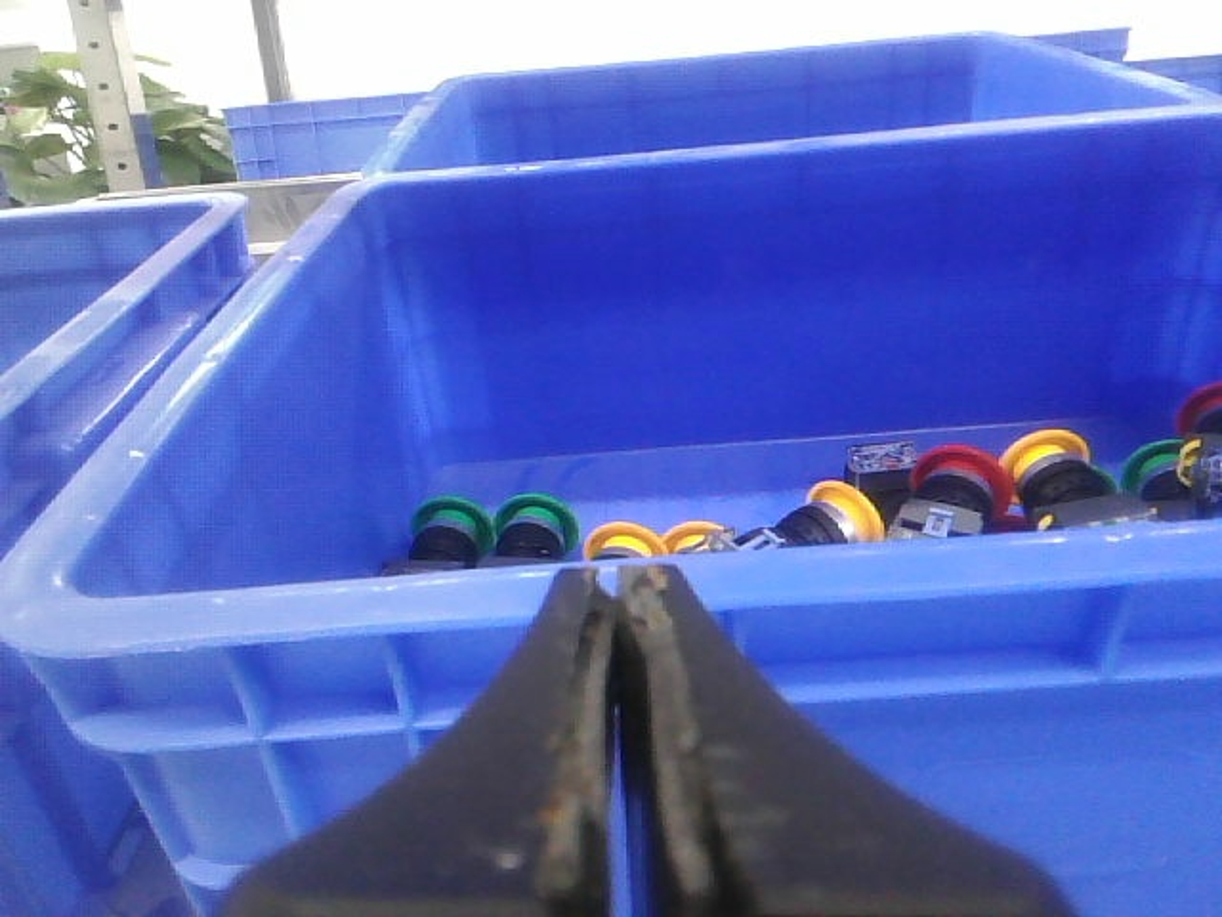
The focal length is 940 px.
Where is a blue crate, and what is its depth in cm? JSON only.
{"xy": [867, 86], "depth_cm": 68.0}
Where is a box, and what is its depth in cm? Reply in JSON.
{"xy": [659, 342], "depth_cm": 47.0}
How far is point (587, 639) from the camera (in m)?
0.091
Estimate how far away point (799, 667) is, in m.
0.183
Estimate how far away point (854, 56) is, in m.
0.672
